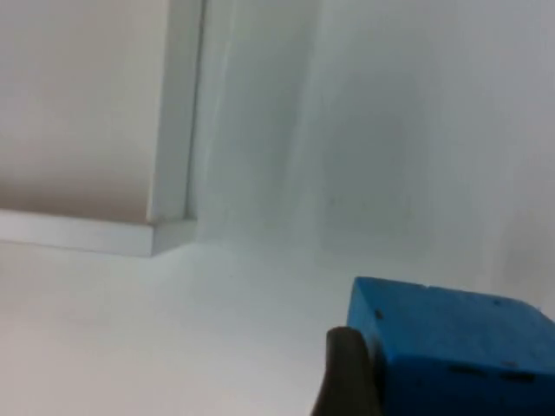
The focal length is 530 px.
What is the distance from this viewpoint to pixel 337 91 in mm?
270

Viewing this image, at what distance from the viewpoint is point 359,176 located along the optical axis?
26.8 centimetres

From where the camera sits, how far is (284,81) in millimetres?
272

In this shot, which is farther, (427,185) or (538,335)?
(427,185)

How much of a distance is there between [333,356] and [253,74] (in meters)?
0.199

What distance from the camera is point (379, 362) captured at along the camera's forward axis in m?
0.108

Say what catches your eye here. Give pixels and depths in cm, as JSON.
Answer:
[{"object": "block", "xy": [451, 350], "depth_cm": 10.4}]

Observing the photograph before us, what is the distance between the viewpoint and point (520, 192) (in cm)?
26.4

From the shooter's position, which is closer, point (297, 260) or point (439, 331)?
point (439, 331)

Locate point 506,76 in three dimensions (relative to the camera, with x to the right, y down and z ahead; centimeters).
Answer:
(11.5, -7.3, 26.7)

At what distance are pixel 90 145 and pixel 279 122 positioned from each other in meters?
0.098

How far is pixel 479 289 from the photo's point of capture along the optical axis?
26.3 cm

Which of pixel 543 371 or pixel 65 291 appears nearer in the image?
pixel 543 371

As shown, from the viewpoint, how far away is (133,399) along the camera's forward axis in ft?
0.874

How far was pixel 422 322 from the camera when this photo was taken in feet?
0.378

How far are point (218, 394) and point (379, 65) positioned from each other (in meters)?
0.185

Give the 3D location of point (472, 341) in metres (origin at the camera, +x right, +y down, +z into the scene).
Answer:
(0.040, 0.024, 0.108)

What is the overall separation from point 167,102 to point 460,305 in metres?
0.139
